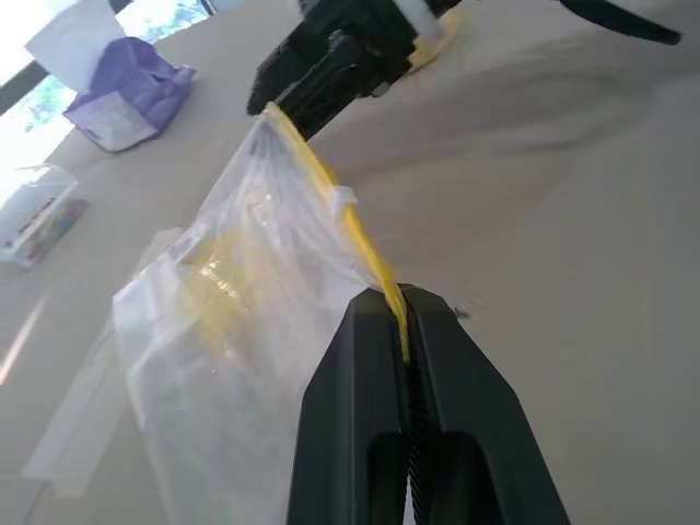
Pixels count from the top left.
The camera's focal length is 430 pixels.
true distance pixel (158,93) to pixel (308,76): 0.33 metres.
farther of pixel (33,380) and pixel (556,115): Pixel (33,380).
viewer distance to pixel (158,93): 0.45 metres.
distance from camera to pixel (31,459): 0.23 metres.
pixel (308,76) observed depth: 0.20 metres.
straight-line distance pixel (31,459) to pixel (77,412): 0.03 metres.
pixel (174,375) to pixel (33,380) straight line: 0.14 metres.
